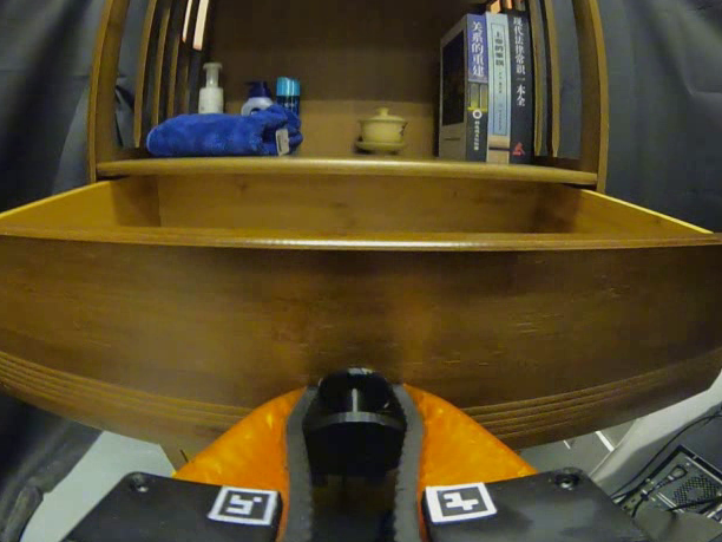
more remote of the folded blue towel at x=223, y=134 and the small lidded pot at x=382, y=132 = the small lidded pot
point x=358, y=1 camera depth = 57.0 centimetres
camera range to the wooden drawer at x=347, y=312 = 13.9 centimetres
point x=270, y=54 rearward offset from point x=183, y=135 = 17.6 centimetres
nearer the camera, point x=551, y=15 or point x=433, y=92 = point x=551, y=15
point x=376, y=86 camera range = 64.2 centimetres
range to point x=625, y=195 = 110.2 centimetres
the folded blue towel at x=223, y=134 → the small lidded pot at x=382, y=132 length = 26.5 centimetres
